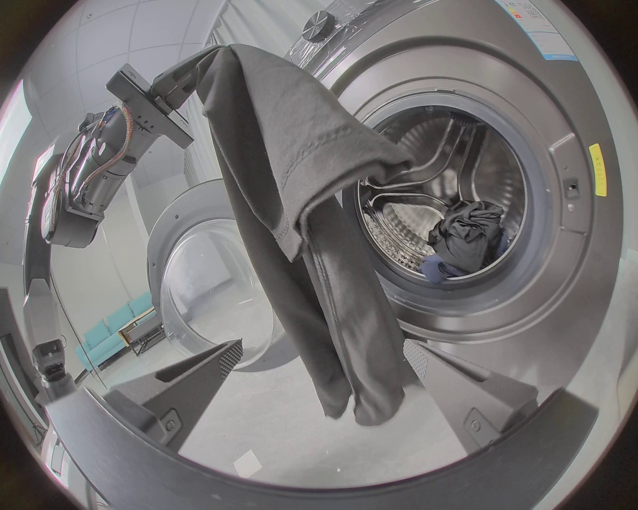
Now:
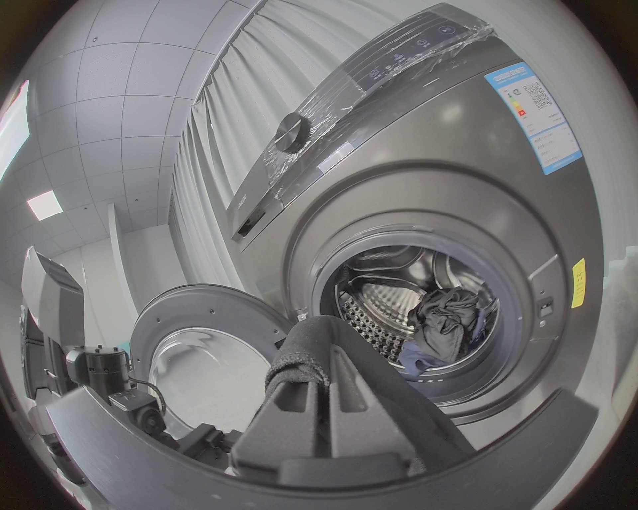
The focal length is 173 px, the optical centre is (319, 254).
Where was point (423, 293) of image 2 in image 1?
[446, 210]
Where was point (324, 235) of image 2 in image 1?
[350, 110]
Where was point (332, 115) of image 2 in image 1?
[356, 9]
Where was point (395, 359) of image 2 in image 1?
[414, 271]
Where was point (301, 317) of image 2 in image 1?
hidden
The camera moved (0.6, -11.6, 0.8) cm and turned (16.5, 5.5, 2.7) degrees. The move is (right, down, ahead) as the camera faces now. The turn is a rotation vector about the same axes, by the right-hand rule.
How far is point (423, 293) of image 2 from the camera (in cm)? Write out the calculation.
Match in image 1: (446, 210)
Lens distortion: too large to triangulate
Depth ~ 42.5 cm
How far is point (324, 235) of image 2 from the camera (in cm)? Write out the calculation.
Match in image 1: (350, 110)
Lens distortion: too large to triangulate
Depth ~ 24.9 cm
